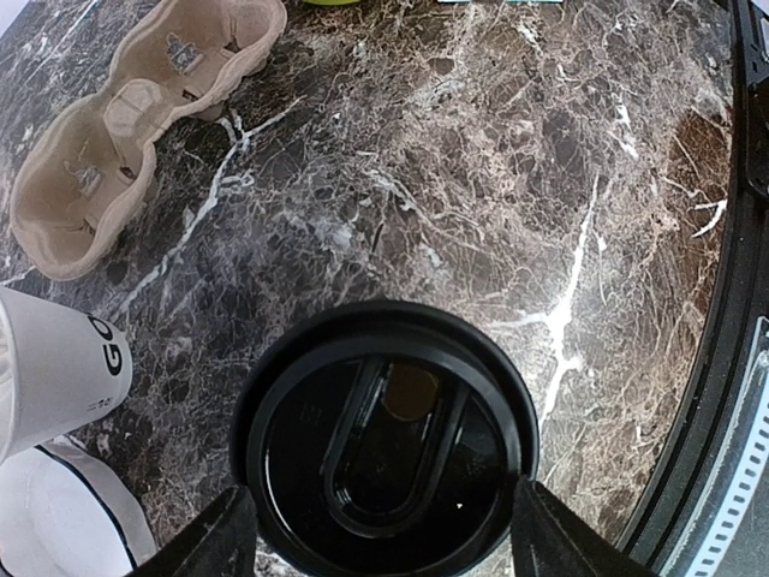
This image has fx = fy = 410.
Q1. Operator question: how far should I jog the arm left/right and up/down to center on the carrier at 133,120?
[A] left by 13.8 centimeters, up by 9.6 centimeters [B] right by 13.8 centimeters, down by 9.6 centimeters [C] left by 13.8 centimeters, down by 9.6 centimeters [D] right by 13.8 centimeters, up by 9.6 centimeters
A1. A

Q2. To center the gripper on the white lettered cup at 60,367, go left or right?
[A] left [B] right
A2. A

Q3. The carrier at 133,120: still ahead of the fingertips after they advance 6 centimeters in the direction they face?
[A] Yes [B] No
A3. A

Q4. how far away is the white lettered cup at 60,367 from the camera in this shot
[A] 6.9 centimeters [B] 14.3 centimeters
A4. B

